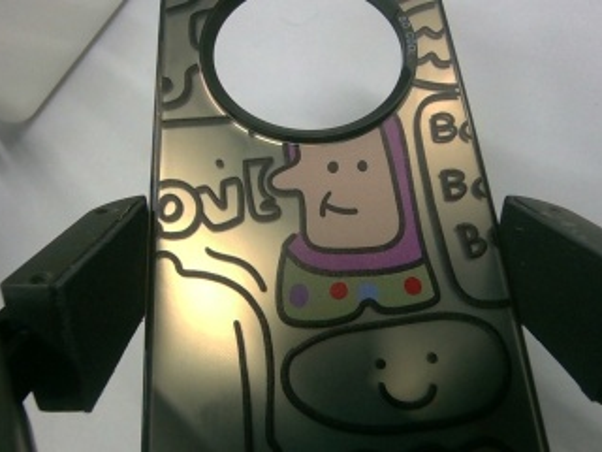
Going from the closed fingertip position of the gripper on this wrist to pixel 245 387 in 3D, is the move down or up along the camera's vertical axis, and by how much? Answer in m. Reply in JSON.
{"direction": "down", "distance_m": 0.025}

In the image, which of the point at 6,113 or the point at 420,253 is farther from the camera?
the point at 6,113

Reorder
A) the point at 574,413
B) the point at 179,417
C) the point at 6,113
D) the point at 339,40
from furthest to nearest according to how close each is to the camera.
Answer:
1. the point at 6,113
2. the point at 339,40
3. the point at 574,413
4. the point at 179,417

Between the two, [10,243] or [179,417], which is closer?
[179,417]

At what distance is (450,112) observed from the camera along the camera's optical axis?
9.3 centimetres

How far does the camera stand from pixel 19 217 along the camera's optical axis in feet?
0.88

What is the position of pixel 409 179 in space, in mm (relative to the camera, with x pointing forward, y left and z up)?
(88, -23, 10)

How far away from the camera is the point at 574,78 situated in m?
0.15

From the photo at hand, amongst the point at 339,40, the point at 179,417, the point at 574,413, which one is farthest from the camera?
the point at 339,40

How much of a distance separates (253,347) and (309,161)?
41mm

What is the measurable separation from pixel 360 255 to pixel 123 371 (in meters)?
0.15

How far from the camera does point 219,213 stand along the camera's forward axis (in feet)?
0.27

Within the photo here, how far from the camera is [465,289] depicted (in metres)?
0.08

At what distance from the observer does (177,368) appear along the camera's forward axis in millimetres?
79

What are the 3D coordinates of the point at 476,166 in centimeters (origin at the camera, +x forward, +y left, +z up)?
(8.9, -3.8, 1.3)

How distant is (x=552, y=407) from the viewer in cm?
12.0

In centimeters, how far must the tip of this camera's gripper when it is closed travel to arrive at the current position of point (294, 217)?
3.1

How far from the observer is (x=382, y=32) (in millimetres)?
197

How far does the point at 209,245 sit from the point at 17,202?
0.26 metres

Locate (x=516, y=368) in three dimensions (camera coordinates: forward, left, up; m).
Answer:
(0.075, -0.039, -0.026)

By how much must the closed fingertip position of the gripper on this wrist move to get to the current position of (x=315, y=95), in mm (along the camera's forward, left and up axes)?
(87, 0, 70)

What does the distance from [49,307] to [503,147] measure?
5.98 inches

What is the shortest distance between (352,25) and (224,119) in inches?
5.69

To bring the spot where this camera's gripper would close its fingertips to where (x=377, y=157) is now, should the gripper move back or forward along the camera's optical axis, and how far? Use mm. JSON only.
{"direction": "back", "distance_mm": 23}

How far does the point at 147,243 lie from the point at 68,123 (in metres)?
0.25

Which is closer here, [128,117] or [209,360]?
[209,360]

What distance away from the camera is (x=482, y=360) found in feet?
0.25
